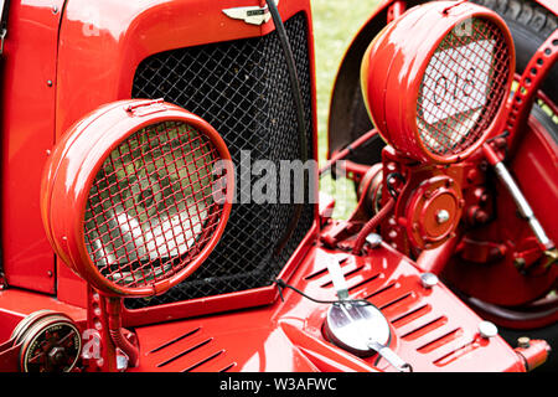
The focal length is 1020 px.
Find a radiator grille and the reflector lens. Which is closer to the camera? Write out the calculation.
Radiator grille: pixel (242, 124), depth ~ 137.4 cm
Reflector lens: pixel (153, 205), depth ~ 119.1 cm
Depths: 119.1 < 137.4
Closer: reflector lens
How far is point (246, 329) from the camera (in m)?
1.397
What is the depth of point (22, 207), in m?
1.367
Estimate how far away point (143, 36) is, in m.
1.261
